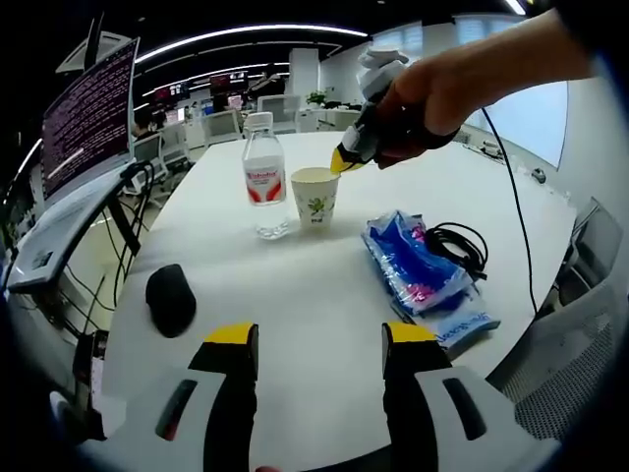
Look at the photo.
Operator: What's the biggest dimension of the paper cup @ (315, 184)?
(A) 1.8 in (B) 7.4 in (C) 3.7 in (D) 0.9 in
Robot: C
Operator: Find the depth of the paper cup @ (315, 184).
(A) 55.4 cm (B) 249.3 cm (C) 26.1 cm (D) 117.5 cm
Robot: C
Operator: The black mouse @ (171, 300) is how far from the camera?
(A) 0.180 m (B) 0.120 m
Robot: A
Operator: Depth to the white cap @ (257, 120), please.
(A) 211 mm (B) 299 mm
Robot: A
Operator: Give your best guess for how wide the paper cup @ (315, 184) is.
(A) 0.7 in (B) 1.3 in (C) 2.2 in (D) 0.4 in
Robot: C
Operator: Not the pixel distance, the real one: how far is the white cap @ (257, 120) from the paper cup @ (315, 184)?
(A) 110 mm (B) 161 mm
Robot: A
